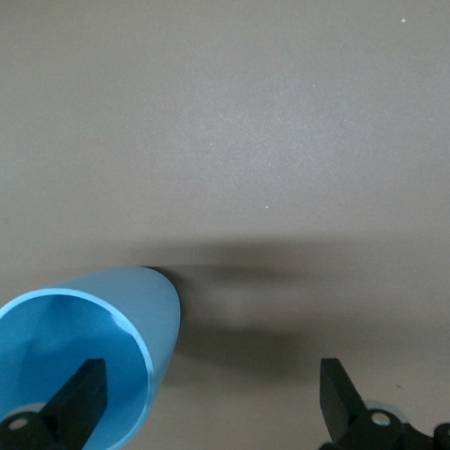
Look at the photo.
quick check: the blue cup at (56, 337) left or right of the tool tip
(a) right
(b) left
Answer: b
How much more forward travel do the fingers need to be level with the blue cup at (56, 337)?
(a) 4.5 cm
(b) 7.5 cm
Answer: a
